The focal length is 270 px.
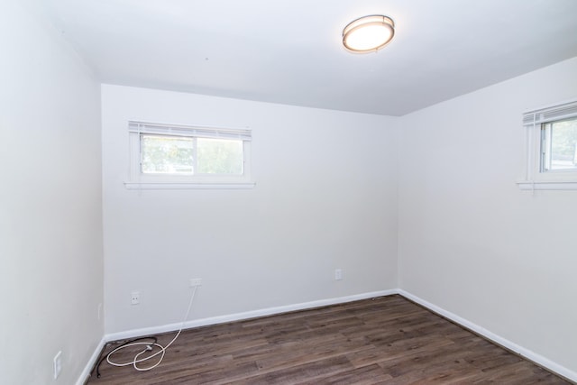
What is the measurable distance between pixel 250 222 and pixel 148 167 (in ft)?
3.73

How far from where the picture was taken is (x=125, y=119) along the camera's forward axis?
7.99 feet

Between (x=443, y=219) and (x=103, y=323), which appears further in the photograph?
(x=443, y=219)

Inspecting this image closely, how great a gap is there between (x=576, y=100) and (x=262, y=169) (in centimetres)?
258

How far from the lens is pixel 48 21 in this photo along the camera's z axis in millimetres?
1480

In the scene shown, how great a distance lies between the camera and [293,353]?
2254 mm

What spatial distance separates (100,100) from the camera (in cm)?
234

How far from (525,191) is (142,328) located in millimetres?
3592

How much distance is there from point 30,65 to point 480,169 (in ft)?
11.1

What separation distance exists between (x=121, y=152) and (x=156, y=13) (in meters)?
1.41

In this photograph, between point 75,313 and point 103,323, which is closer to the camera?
point 75,313

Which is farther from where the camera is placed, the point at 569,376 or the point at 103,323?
the point at 103,323

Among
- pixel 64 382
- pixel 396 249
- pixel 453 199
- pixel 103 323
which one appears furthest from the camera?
pixel 396 249

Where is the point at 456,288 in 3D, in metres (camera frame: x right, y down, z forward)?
(1.77, 1.00, 2.79)

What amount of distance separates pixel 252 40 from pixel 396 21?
2.82 ft

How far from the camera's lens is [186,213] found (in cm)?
262

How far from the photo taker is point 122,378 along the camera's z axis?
1951 millimetres

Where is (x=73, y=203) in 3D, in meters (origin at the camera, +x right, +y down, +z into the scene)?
(-1.44, 0.07, 1.78)

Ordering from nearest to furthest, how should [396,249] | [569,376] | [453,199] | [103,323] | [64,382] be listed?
[64,382]
[569,376]
[103,323]
[453,199]
[396,249]

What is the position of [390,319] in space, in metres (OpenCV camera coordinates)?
(1.10, 1.36, 2.85)

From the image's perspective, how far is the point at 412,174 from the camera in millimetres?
3330

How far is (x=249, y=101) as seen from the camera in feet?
9.30

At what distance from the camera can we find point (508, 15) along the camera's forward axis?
147 cm
